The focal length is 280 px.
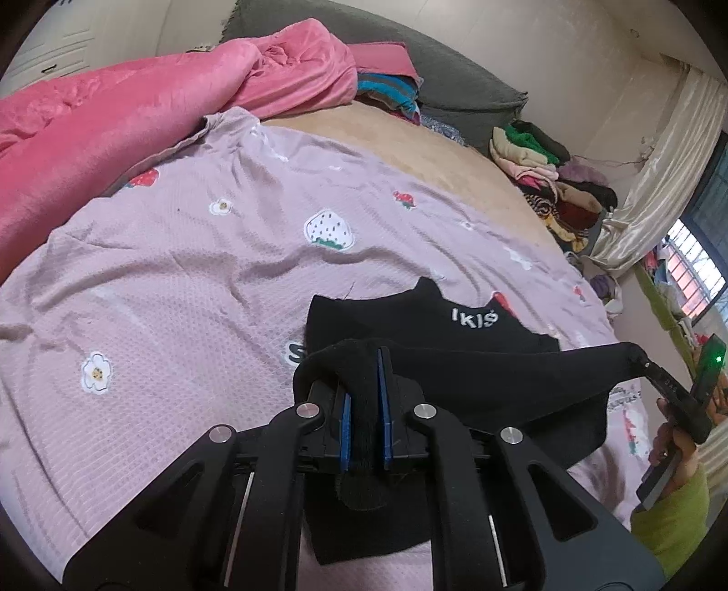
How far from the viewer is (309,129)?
2.160 ft

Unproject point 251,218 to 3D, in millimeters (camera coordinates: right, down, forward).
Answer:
(-133, -85, 308)

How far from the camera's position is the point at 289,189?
0.339 meters

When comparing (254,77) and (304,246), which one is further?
(254,77)

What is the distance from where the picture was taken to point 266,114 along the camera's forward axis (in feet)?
1.935

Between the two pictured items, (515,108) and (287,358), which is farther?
(515,108)

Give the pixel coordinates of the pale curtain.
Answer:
(659, 181)

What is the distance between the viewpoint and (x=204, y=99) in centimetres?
35.6

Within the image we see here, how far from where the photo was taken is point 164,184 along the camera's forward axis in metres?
0.294

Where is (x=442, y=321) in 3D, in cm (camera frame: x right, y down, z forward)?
(8.5, 3.4, 29.6)

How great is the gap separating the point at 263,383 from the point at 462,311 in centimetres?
24.3

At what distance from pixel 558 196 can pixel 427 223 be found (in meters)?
1.567

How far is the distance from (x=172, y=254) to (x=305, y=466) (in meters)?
0.228

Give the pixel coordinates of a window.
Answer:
[696,272]

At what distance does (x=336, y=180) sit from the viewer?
0.416 meters

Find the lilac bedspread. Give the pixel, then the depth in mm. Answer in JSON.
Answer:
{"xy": [181, 282], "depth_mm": 207}

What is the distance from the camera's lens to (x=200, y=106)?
1.149 ft

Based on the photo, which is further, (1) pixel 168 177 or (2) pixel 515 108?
(2) pixel 515 108

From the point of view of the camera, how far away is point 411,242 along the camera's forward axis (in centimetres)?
40.2

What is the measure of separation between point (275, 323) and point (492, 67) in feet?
7.576
